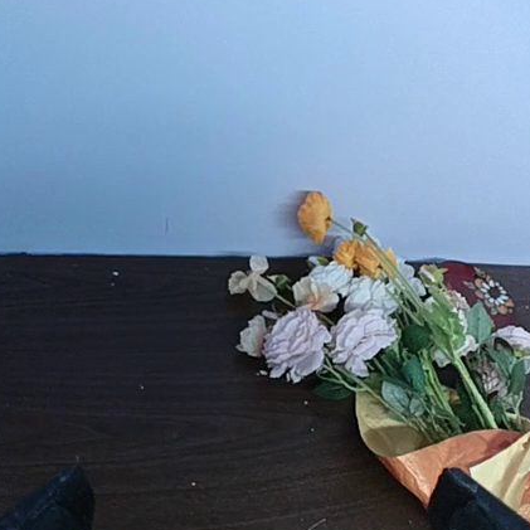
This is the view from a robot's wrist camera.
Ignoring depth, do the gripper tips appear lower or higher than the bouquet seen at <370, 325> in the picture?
lower
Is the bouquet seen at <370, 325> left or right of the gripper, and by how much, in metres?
right: 0.11 metres
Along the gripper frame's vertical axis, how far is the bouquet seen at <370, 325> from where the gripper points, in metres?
down: 0.13 metres
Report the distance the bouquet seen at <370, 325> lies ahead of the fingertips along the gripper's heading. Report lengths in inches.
roughly 12 inches
